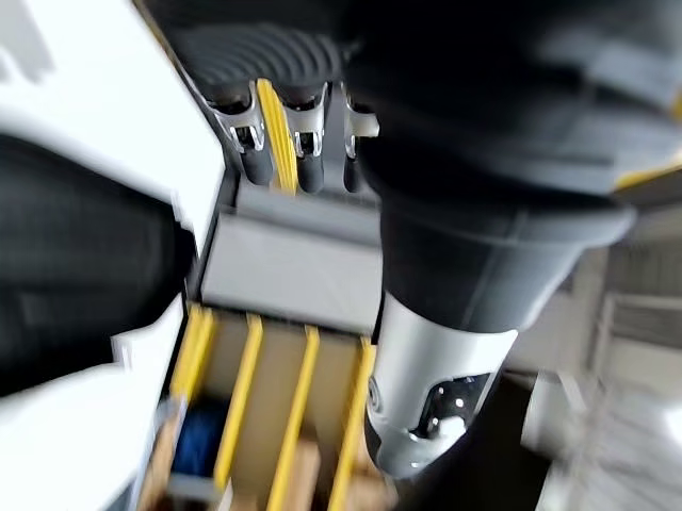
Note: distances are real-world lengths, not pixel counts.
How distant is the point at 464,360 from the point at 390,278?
0.093 ft

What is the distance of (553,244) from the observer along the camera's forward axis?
0.197ft

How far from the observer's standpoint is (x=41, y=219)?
19.5cm

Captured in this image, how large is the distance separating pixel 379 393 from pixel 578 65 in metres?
0.097

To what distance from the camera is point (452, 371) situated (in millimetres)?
87

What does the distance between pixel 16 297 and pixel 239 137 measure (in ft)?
0.566

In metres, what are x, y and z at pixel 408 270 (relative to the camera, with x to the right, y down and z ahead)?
(0.014, 0.002, 0.075)

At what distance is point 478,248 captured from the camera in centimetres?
6.3

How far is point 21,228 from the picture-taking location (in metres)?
0.185

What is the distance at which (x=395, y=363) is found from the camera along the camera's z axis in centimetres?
9.5

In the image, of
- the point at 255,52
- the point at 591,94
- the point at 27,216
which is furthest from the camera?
the point at 27,216

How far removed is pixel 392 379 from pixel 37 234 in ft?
0.760

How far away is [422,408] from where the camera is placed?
3.98 inches

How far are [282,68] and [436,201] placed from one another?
0.048 meters

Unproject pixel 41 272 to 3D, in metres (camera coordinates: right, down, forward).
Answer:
(-0.196, 0.005, 0.202)

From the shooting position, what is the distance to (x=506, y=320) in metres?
0.073

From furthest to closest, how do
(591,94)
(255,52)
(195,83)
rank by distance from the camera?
(195,83)
(255,52)
(591,94)

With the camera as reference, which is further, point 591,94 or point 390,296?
point 390,296

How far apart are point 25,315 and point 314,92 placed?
0.222 m

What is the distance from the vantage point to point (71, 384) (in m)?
0.242

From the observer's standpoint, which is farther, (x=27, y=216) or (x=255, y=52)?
(x=27, y=216)

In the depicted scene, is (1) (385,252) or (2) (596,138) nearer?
(2) (596,138)

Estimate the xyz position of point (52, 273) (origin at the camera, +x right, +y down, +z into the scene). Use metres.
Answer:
(-0.197, 0.006, 0.211)
